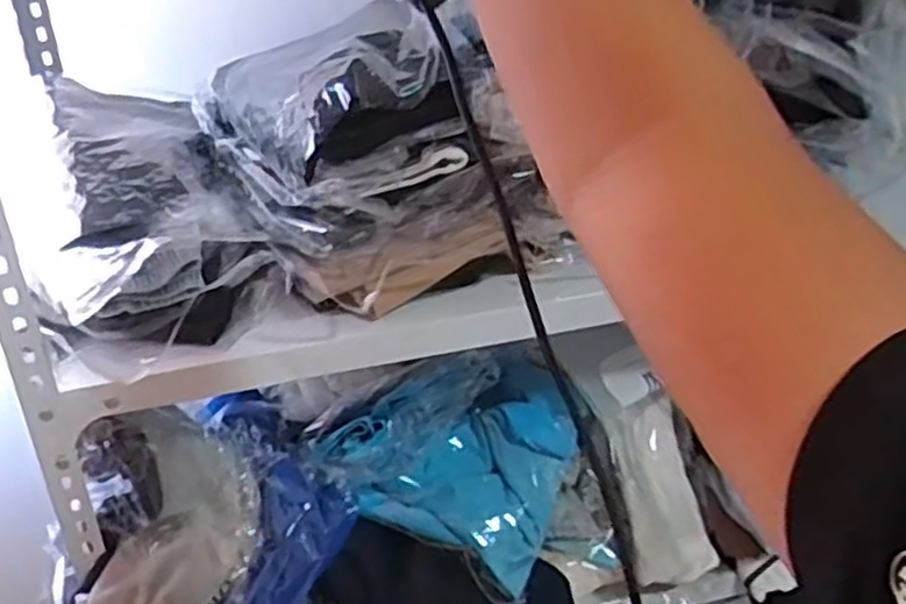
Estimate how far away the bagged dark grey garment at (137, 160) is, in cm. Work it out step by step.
Opposite edges: (49, 86), (251, 236)
Real size ≈ 24.3 cm
Apparent size = √((251 − 49)² + (236 − 86)²) = 252 px
Focal length ≈ 820 px
Distance from the camera = focal length × real size / apparent size = 820 × 24.3 / 252 = 79.1 cm
